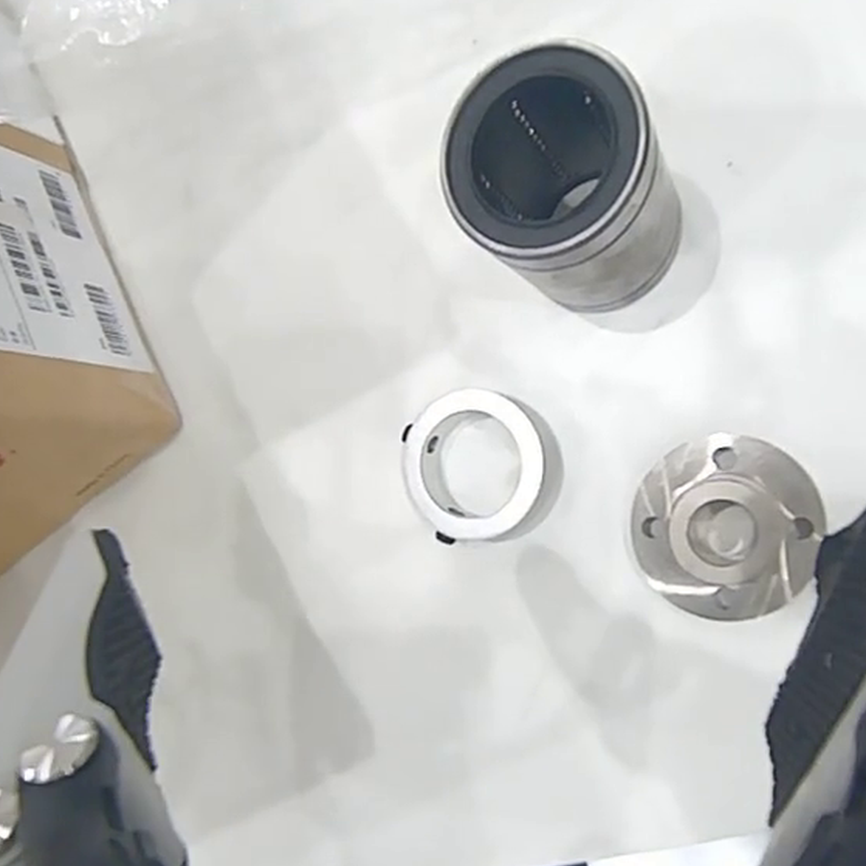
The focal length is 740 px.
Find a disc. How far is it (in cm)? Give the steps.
Pixel: (725, 519)
Opposite edges: (696, 616), (755, 438)
Size in the image = √((755 − 696)² + (616 − 438)²) = 188 px
Real size ≈ 5.8 cm
Distance from the camera = focal length × real size ÷ size in the image = 740 × 5.8 ÷ 188 = 22.8 cm
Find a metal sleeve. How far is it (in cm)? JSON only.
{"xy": [563, 177], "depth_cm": 22.7}
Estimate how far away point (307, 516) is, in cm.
28.5
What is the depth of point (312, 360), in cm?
28.1
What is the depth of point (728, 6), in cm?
21.6
